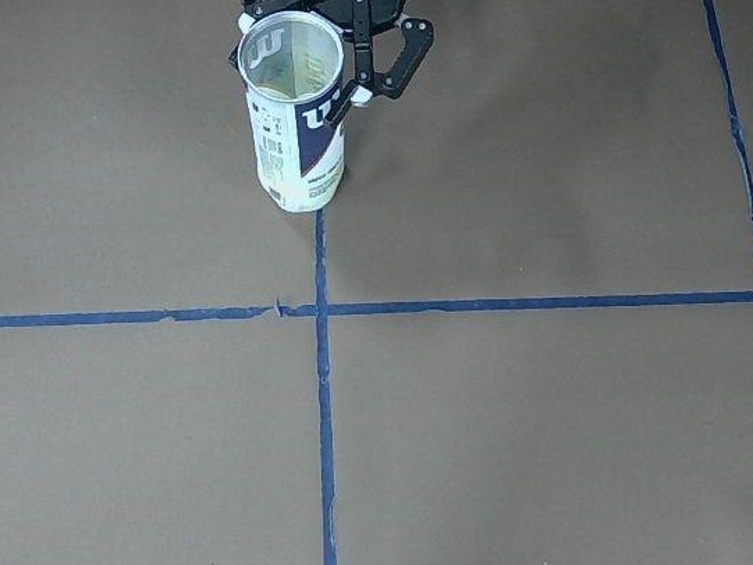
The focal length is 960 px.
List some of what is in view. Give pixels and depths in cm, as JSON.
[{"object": "clear tennis ball can", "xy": [291, 61], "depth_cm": 76.4}]
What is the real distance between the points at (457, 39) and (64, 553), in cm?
57.9
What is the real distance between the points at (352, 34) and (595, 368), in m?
0.35
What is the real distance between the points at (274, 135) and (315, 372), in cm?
21.0
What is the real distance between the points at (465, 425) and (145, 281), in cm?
30.3
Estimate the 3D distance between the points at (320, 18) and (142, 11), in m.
0.31
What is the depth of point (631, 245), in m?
0.87
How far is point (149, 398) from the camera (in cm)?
79.4
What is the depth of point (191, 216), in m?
0.86
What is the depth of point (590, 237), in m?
0.88
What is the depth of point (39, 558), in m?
0.75
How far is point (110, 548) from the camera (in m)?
0.75
